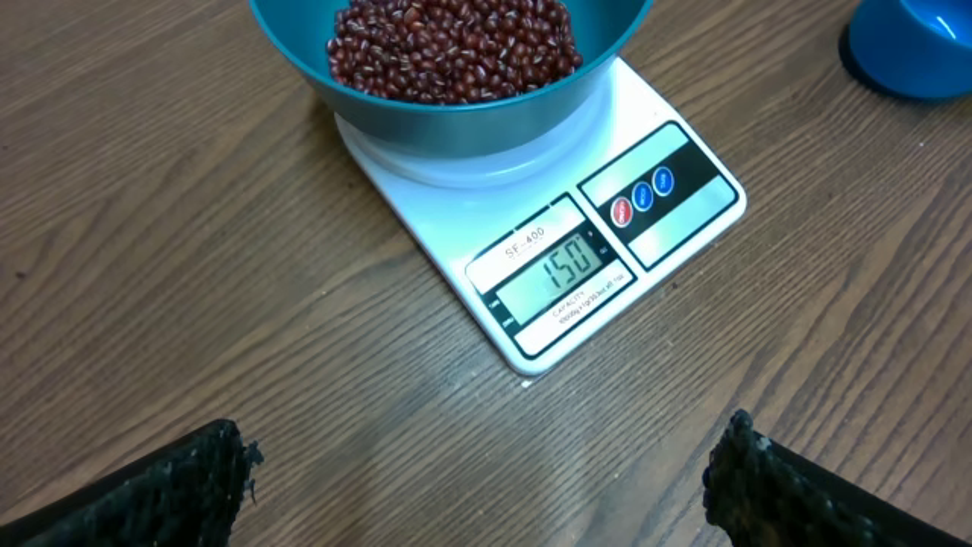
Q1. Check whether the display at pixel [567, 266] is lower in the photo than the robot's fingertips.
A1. no

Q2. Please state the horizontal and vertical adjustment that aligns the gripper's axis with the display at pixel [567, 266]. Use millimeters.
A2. right 39mm, down 30mm

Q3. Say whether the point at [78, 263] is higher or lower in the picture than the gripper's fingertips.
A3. higher

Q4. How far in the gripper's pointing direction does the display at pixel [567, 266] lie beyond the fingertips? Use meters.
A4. 0.146m

